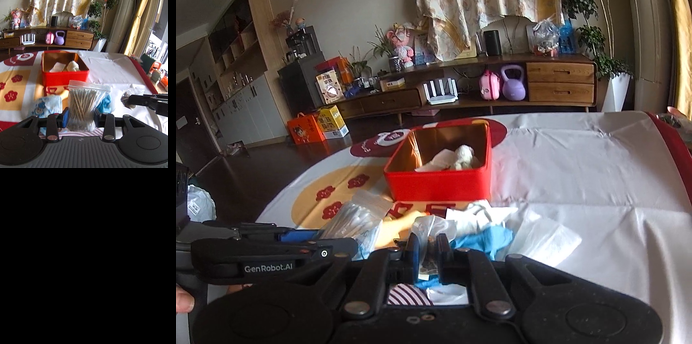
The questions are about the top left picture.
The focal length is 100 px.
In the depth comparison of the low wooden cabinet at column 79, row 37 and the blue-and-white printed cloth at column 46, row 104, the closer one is the blue-and-white printed cloth.
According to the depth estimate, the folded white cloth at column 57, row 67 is four hundred forty millimetres from the camera.
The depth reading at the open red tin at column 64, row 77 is three hundred forty-four millimetres.
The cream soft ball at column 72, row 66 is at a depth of three hundred ninety-five millimetres.
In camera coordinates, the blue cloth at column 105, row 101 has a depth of two hundred eighty-two millimetres.
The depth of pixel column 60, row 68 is four hundred forty-three millimetres.
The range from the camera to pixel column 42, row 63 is three hundred forty-five millimetres.
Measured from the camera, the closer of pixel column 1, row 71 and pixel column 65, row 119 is pixel column 65, row 119.
